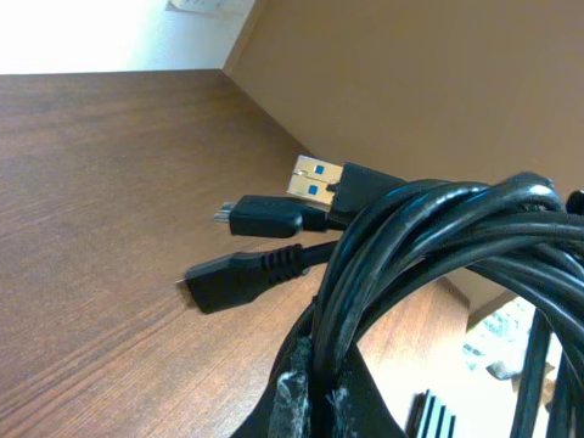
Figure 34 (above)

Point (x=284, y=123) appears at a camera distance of 94.7 cm.
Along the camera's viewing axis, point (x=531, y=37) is 65.1 cm out.
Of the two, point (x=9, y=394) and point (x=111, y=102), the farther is point (x=111, y=102).
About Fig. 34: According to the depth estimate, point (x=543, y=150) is 69.3 cm from the camera.
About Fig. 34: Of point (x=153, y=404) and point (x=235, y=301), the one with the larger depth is point (x=153, y=404).
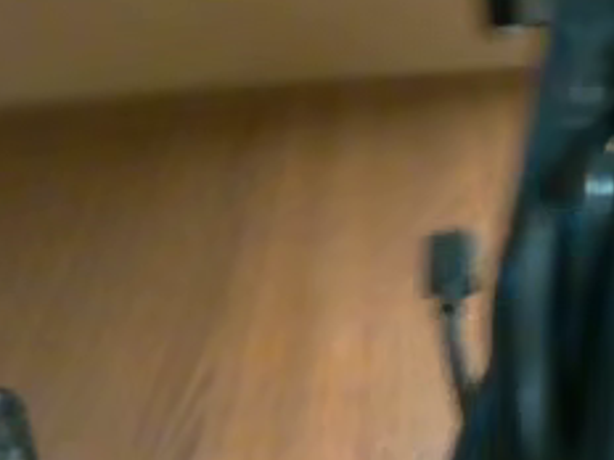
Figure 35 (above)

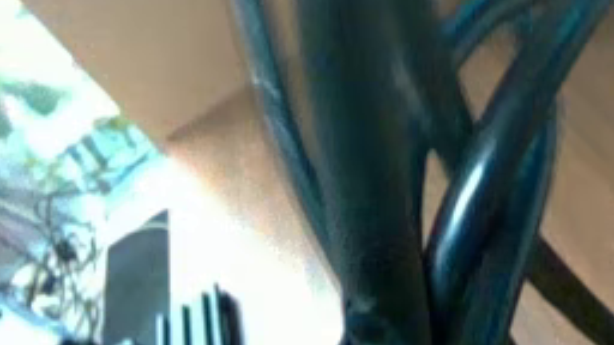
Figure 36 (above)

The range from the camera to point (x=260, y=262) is 73.6 cm.
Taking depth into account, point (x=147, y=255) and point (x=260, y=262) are 192.4 cm apart.
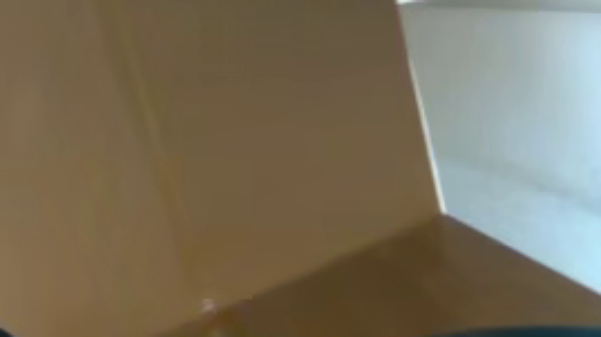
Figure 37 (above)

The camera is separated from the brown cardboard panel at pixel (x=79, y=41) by 94.2 cm.
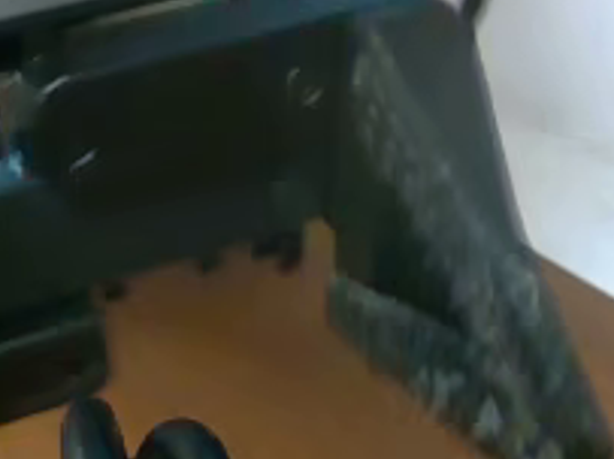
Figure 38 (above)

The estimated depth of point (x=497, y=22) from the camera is 90.8 cm.
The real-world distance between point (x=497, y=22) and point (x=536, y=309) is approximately 80.5 cm.
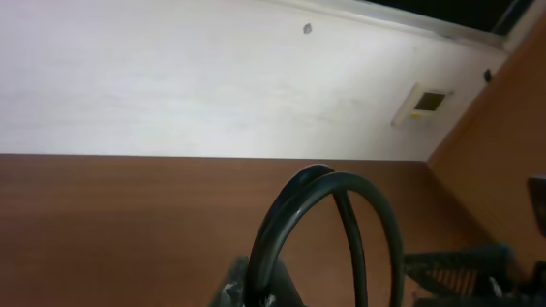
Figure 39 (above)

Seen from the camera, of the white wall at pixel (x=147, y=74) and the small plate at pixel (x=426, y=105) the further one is the small plate.
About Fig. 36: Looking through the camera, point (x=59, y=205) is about 287.4 cm away.
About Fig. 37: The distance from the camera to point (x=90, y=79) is 96.0 cm.
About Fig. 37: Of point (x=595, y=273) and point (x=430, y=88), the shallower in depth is point (x=595, y=273).
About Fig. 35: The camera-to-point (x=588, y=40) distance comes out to 9.5 cm.
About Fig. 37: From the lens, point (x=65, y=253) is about 100.7 cm away.
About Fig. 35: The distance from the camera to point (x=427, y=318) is 60.1 cm.
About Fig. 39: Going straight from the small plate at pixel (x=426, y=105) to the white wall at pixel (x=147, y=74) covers 69.1 cm.
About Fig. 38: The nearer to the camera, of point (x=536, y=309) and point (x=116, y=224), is point (x=536, y=309).
